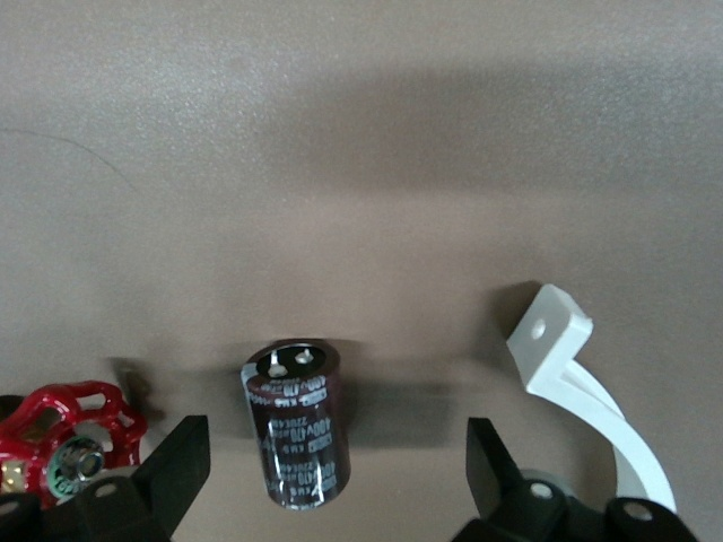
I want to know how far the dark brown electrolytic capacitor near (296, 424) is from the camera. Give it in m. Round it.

0.13 m

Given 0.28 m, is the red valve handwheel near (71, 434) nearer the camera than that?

Yes

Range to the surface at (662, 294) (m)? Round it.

0.14 m

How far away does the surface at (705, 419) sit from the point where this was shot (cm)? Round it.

15 cm

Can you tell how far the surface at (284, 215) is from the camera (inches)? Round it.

5 in

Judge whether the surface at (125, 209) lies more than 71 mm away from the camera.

Yes

